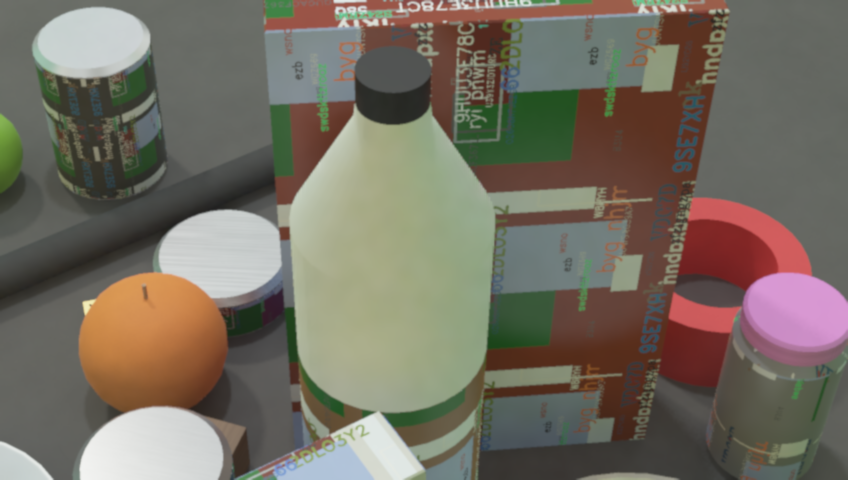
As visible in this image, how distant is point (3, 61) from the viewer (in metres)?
1.065

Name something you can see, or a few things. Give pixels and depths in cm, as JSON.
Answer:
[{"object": "can", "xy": [229, 265], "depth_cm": 86.4}]

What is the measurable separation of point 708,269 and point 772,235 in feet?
0.179

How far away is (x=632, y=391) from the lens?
785mm

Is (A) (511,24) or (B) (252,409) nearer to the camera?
(A) (511,24)

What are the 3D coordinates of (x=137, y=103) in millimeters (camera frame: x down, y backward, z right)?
(-87, -911, -183)

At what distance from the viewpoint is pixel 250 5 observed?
3.683 feet

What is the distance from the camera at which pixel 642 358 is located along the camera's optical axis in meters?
0.767

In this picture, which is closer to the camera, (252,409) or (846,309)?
(846,309)

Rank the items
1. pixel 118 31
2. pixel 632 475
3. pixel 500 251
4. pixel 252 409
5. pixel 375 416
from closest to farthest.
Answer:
pixel 375 416
pixel 500 251
pixel 632 475
pixel 252 409
pixel 118 31

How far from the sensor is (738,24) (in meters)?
1.115

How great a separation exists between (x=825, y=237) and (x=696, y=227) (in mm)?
111

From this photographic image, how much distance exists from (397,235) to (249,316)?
305 millimetres

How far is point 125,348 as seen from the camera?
0.771 metres

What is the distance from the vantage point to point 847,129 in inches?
40.30

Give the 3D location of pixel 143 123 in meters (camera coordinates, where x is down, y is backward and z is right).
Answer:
(-0.076, -0.924, -0.182)

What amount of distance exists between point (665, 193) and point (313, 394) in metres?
0.194

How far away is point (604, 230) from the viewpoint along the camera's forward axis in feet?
2.284
